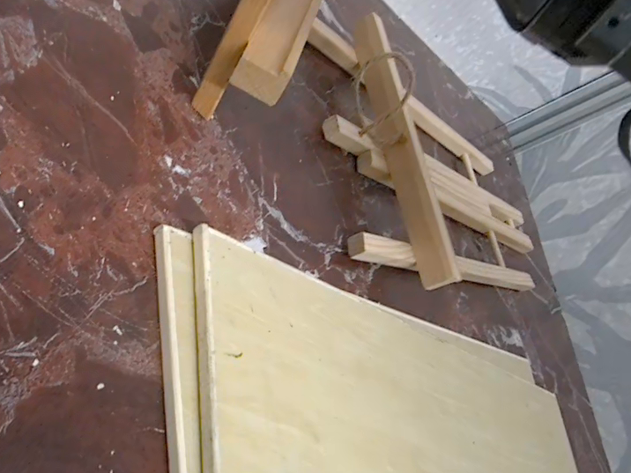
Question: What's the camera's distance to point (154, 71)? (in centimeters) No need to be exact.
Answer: roughly 33 cm

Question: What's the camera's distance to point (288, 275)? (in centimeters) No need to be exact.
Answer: roughly 34 cm

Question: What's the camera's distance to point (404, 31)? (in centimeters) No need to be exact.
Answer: roughly 73 cm

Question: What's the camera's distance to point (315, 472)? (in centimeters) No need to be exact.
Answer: roughly 30 cm

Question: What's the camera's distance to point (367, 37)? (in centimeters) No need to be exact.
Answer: roughly 54 cm

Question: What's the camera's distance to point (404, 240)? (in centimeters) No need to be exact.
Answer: roughly 53 cm

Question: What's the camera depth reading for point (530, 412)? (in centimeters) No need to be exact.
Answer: roughly 56 cm

